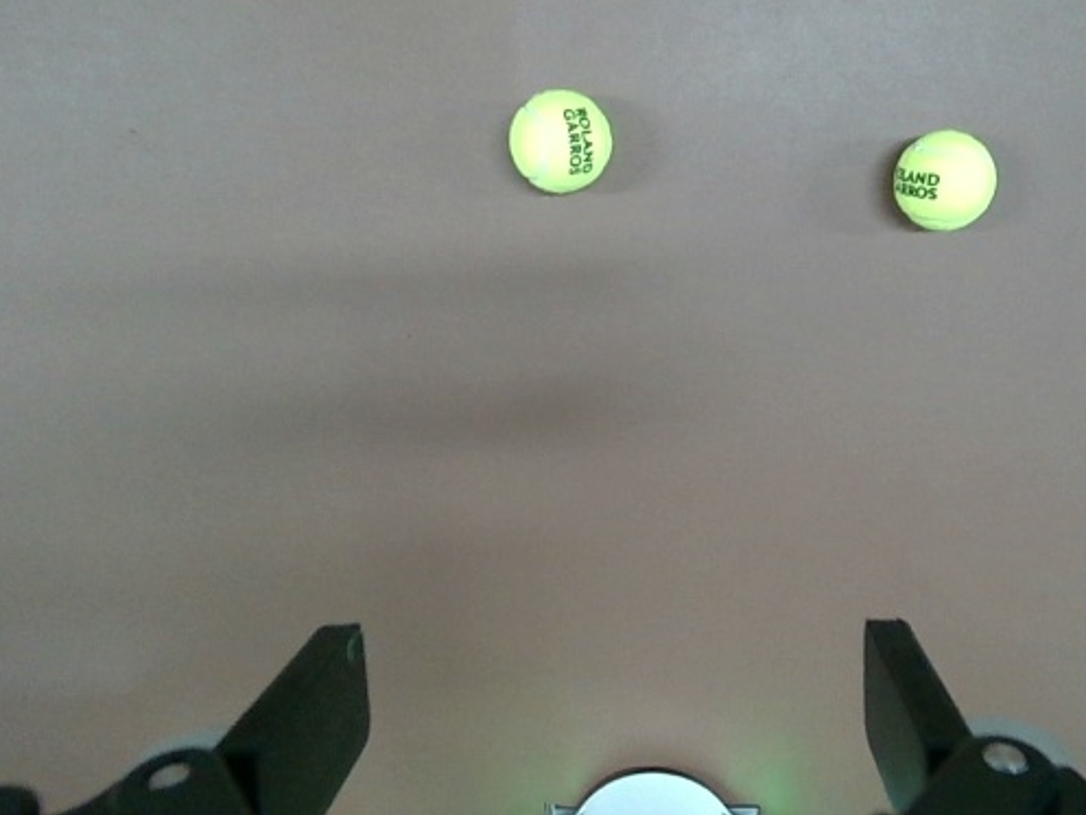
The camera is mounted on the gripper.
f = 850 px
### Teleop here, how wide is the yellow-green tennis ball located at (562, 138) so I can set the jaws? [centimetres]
6.7

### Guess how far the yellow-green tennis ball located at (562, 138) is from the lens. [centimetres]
55.7

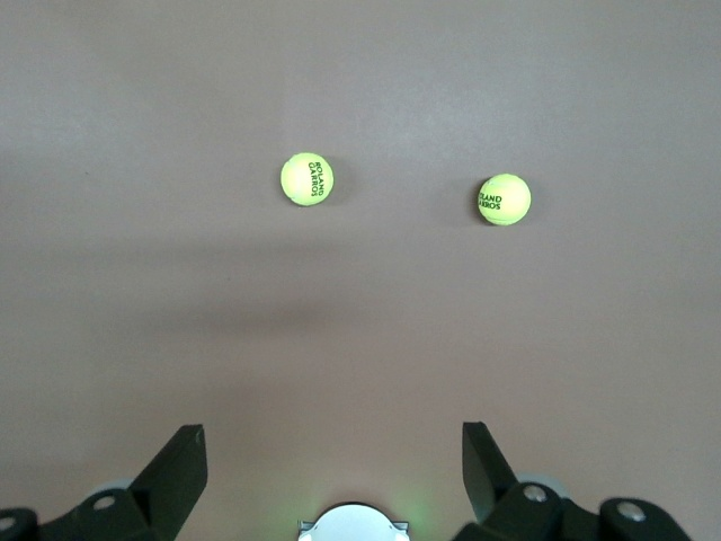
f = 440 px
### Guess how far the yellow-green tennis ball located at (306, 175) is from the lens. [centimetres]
55.8

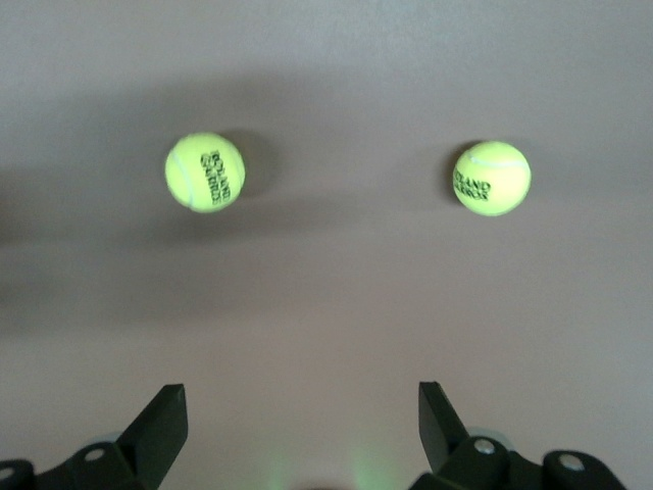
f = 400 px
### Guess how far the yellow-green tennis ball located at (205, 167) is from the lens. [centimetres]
33.5

